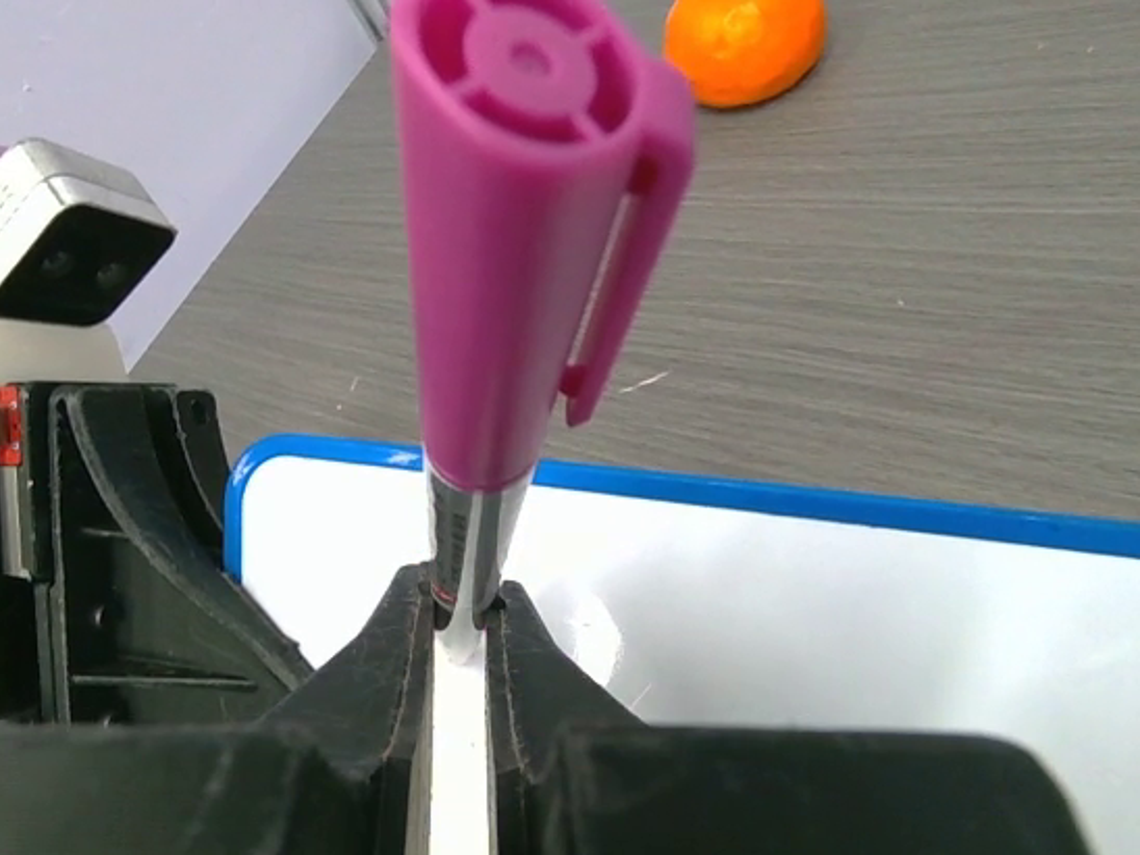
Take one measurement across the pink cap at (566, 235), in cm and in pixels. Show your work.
True span ~ 2.0 cm
Opposite edges: (411, 248), (668, 227)
Span in pixels = sqrt((668 - 411)**2 + (248 - 227)**2) = 258 px
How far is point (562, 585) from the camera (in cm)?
18.0
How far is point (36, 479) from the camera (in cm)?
20.5
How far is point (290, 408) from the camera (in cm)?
50.8
